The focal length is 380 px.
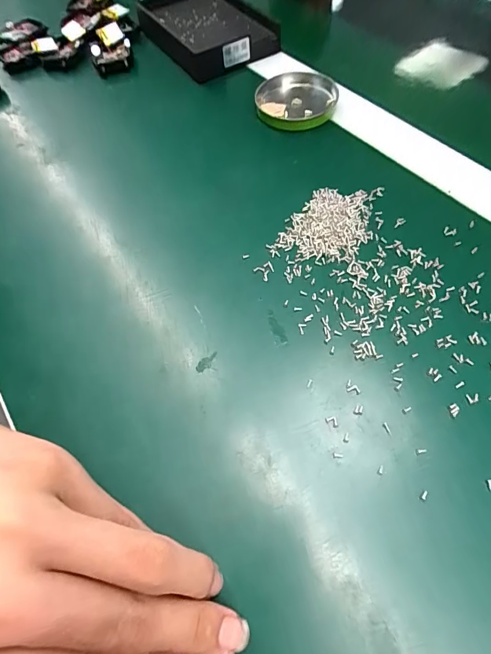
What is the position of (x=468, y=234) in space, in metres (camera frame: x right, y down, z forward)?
(0.140, -0.058, 0.236)

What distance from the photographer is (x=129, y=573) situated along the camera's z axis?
115 millimetres

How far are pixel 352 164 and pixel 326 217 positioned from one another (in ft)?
0.481

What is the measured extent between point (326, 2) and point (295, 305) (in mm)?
1266

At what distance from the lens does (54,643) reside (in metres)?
0.106

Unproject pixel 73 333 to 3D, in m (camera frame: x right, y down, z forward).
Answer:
(-0.302, 0.012, 0.661)

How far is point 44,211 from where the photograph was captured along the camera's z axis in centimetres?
46.2

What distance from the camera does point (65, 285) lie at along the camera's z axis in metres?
0.594

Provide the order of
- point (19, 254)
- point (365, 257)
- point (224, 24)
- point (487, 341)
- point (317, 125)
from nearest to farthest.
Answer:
point (487, 341), point (365, 257), point (317, 125), point (224, 24), point (19, 254)

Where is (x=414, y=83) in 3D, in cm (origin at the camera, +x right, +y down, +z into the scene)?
(65.8, -95.1, 146.7)

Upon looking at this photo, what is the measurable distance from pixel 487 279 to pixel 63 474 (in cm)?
23.3

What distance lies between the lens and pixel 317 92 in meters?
0.322

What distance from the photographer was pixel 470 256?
228 mm

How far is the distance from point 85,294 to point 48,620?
1.856ft

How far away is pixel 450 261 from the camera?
0.737 feet

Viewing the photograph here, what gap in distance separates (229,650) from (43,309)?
1.975 feet

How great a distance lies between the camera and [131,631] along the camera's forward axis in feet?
0.383

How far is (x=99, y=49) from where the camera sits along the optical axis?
0.353 metres

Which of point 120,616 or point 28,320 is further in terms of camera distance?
point 28,320

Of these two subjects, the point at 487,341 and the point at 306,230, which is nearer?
the point at 487,341

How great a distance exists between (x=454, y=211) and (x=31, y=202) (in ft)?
1.461

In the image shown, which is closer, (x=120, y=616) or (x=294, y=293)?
(x=120, y=616)

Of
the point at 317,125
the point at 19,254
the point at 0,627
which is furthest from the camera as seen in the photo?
the point at 19,254
